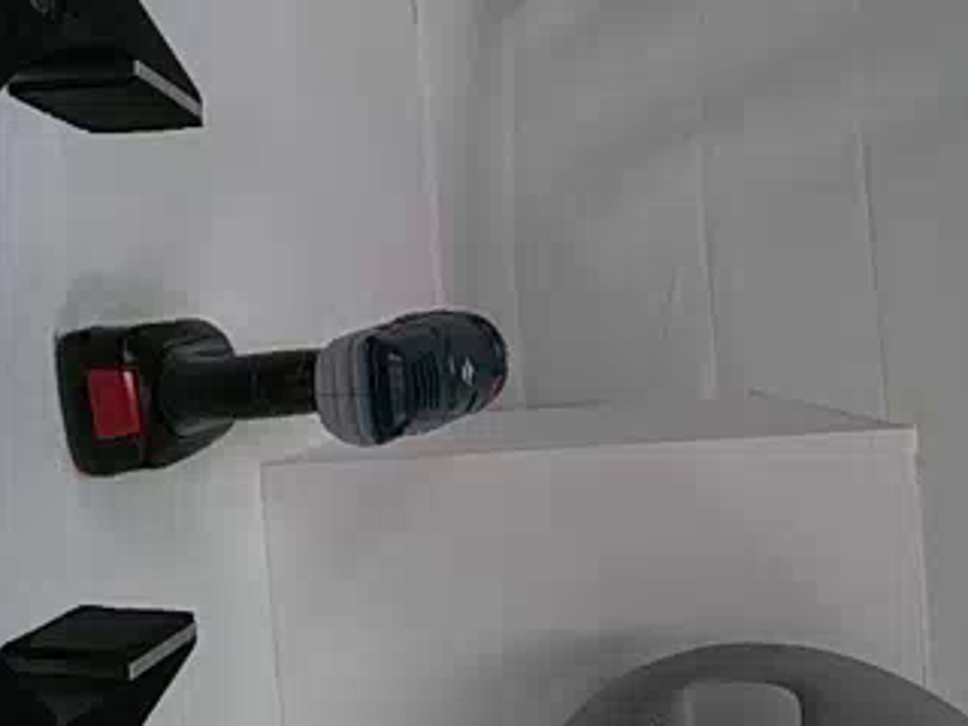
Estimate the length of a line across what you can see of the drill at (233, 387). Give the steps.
Real size ≈ 18.7 cm
Opposite edges: (62, 404), (505, 360)
Size in the image = √((505 − 62)² + (404 − 360)²) = 445 px
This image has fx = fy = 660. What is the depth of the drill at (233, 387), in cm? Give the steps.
Depth = focal length × real size / size in the image = 660 × 18.7 / 445 = 27.7 cm
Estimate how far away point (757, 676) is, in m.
0.324
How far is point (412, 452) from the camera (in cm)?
44.0
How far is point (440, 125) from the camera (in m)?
0.985
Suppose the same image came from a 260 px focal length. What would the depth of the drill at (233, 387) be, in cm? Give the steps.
Depth = focal length × real size / size in the image = 260 × 18.7 / 445 = 10.9 cm
